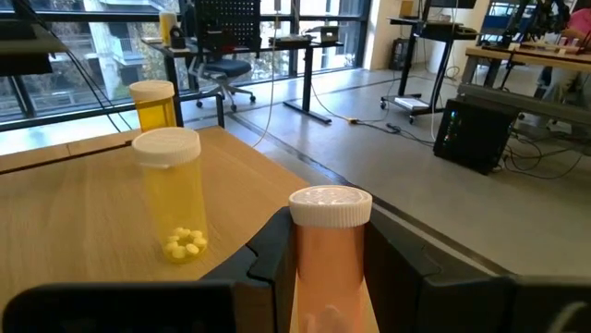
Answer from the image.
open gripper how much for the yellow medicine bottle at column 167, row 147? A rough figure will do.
24 millimetres
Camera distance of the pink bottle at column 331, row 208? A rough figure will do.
84 millimetres
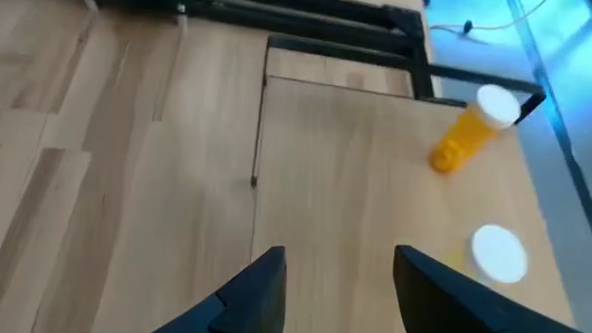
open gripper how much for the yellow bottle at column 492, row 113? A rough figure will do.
23 millimetres
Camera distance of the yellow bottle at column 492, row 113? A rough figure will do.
199 millimetres
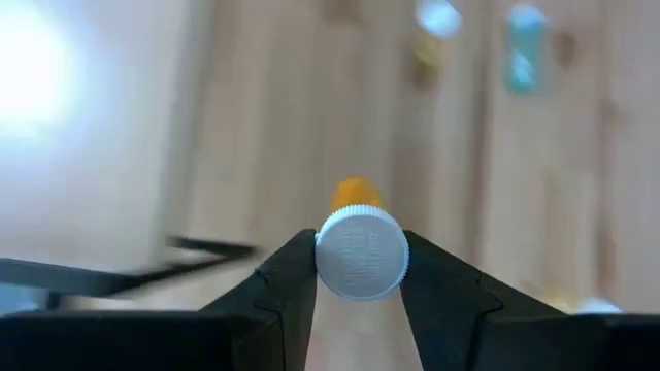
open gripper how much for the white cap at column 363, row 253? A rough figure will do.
25 millimetres
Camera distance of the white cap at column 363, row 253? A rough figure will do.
89 millimetres
